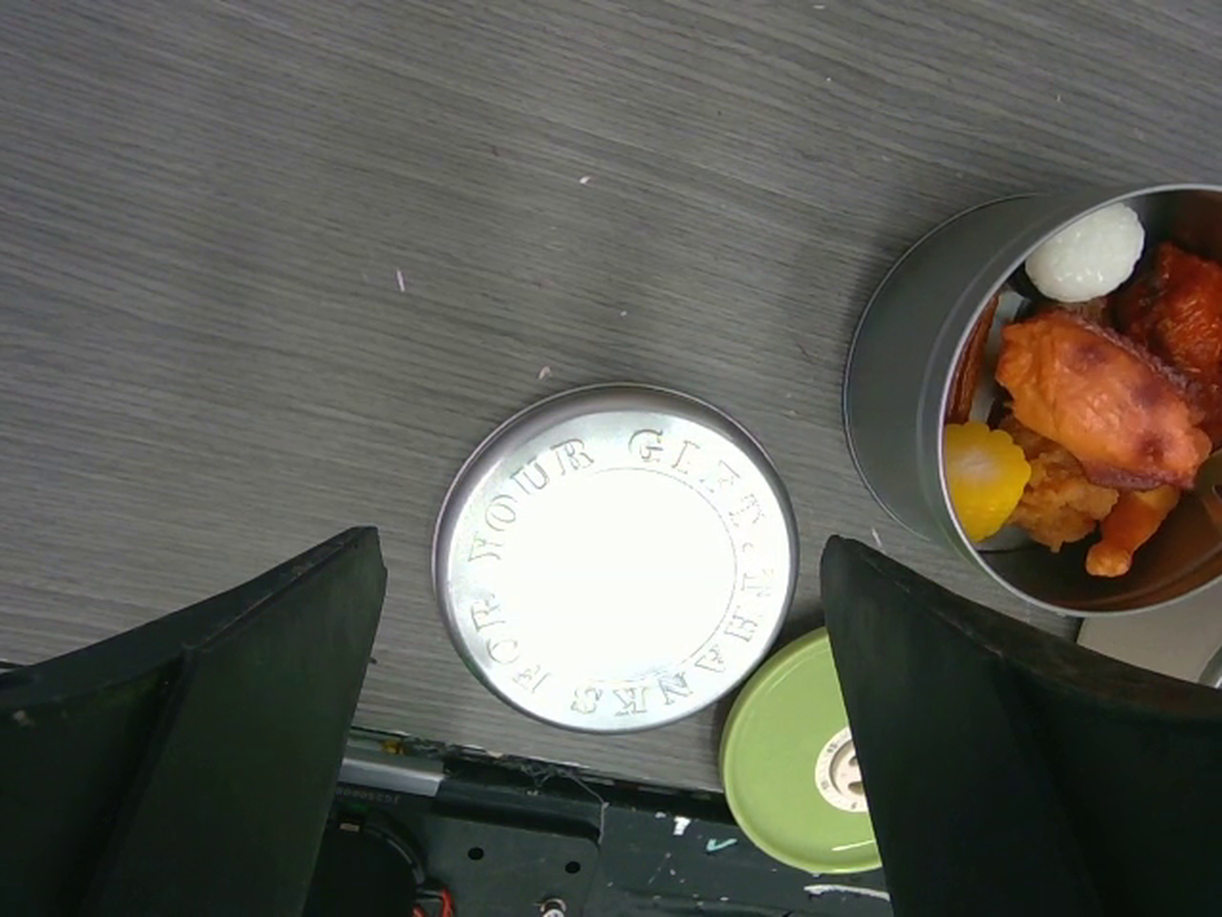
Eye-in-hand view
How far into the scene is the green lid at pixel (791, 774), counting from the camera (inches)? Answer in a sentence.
From the viewpoint of this photo, the green lid at pixel (791, 774) is 11.8 inches away.
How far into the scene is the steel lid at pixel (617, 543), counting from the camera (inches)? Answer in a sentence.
From the viewpoint of this photo, the steel lid at pixel (617, 543) is 10.4 inches away.
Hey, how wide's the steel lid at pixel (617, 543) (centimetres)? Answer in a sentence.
Measured across, the steel lid at pixel (617, 543) comes to 12.9 centimetres.
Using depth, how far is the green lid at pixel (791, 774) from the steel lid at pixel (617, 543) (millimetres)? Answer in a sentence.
The segment joining the green lid at pixel (791, 774) and the steel lid at pixel (617, 543) has a length of 126 millimetres.
